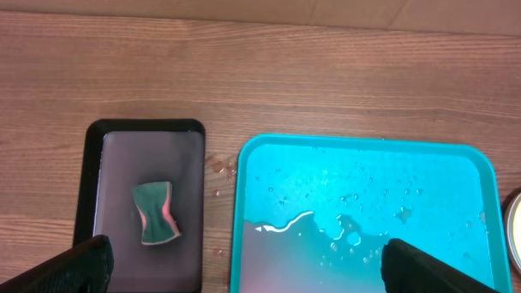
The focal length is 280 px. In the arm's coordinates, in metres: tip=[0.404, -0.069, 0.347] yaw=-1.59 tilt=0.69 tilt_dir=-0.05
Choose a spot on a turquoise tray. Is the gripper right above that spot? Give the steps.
Turquoise tray: at (338, 194)
Where the gripper would land: (239, 226)
Gap right in the image ≈ 0.159 m
Gap up in the image ≈ 0.052 m
Image right, in the arm's axes = (cos(yaw), sin(yaw)) = (cos(-1.59), sin(-1.59)) = (-0.019, -1.000)
Image up, in the arm's axes = (-sin(yaw), cos(yaw)) = (1.000, -0.019)
Move = gap right * image right + gap up * image up = 0.159 * (-0.019, -1.000) + 0.052 * (1.000, -0.019) = (0.049, -0.160) m
Goal = tip + move = (0.404, -0.069) + (0.049, -0.160) = (0.453, -0.229) m
Distance to move = sqrt(0.049^2 + (-0.160)^2) = 0.167 m
Lined up (within 0.02 m)? 0.167 >= 0.02, so no
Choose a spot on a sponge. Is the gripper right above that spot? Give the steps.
Sponge: at (150, 194)
Where the gripper would land: (239, 226)
Gap right in the image ≈ -0.135 m
Gap up in the image ≈ 0.045 m
Image right, in the arm's axes = (cos(yaw), sin(yaw)) = (cos(-1.59), sin(-1.59)) = (-0.019, -1.000)
Image up, in the arm's axes = (-sin(yaw), cos(yaw)) = (1.000, -0.019)
Move = gap right * image right + gap up * image up = -0.135 * (-0.019, -1.000) + 0.045 * (1.000, -0.019) = (0.048, 0.134) m
Goal = tip + move = (0.404, -0.069) + (0.048, 0.134) = (0.452, 0.065) m
Distance to move = sqrt(0.048^2 + 0.134^2) = 0.142 m
Lined up (within 0.02 m)? 0.142 >= 0.02, so no
